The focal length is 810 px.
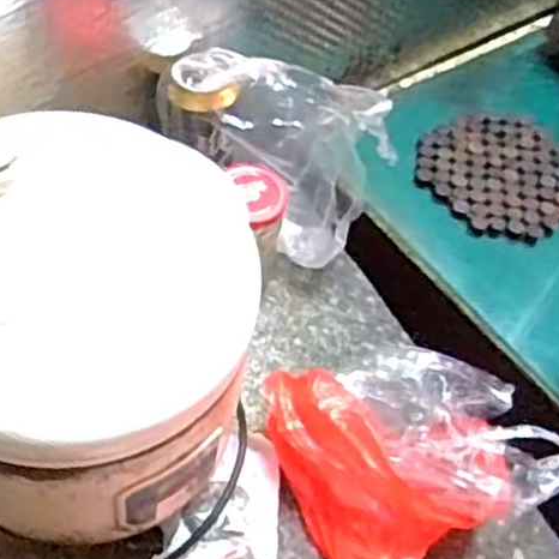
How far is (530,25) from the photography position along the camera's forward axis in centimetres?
111.0

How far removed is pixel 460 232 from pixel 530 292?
0.092m

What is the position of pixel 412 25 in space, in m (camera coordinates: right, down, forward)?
(0.146, -0.282, 0.961)

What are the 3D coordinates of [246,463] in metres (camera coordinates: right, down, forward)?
(-0.027, 0.152, 0.655)

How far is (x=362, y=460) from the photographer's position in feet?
2.009

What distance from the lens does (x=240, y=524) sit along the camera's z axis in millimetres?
614

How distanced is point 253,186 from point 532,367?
31.1 centimetres

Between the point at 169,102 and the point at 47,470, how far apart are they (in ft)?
1.216

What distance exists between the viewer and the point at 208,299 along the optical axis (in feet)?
1.726

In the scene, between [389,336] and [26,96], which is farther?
[389,336]

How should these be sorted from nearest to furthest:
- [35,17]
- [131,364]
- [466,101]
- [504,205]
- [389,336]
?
[131,364]
[35,17]
[389,336]
[504,205]
[466,101]

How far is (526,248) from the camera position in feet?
2.832

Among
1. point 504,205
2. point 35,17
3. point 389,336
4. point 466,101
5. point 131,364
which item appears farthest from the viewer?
point 466,101

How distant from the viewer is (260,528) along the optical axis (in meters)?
0.628

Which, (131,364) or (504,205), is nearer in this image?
(131,364)

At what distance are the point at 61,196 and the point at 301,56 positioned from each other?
41.2 centimetres

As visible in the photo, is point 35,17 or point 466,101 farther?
point 466,101

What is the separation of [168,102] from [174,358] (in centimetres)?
30.8

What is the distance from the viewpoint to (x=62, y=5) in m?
0.610

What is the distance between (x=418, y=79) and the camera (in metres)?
1.028

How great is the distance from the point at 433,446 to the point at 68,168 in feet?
1.144

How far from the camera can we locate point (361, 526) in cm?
63.3

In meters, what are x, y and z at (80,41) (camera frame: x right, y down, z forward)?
(-0.158, -0.188, 0.650)
